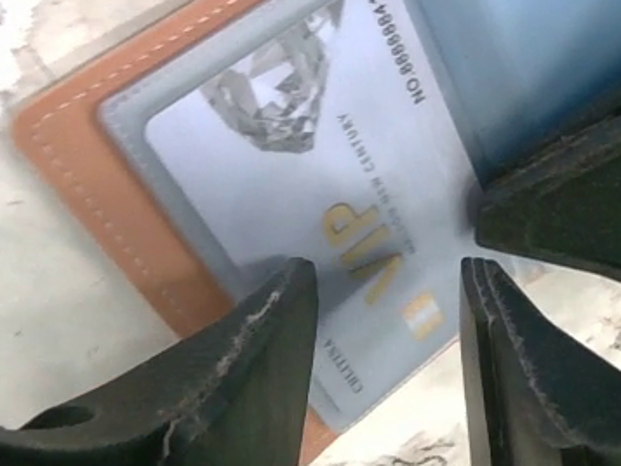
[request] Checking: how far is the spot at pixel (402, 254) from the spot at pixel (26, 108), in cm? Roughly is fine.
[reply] 8
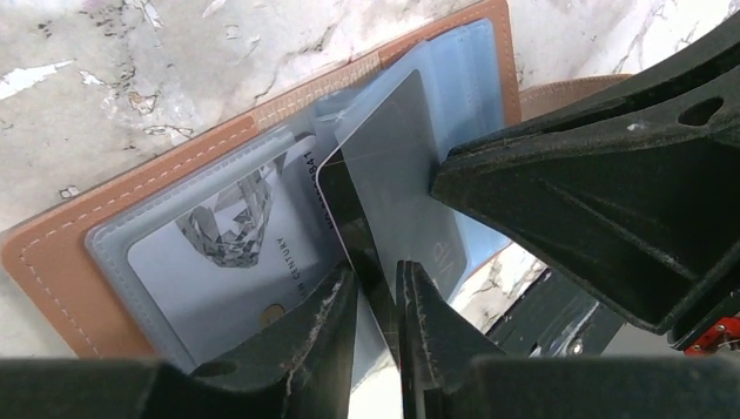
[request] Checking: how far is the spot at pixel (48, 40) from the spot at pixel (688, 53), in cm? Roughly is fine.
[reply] 15
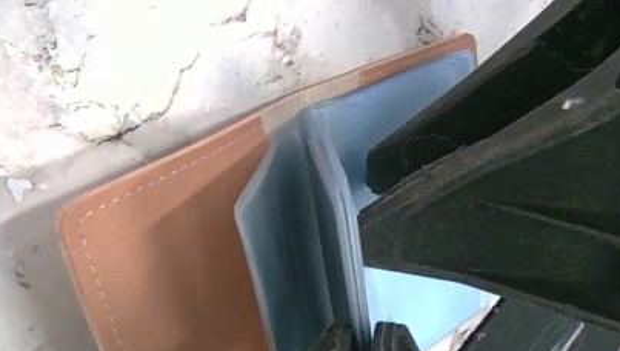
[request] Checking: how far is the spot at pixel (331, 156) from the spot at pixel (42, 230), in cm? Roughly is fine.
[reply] 6
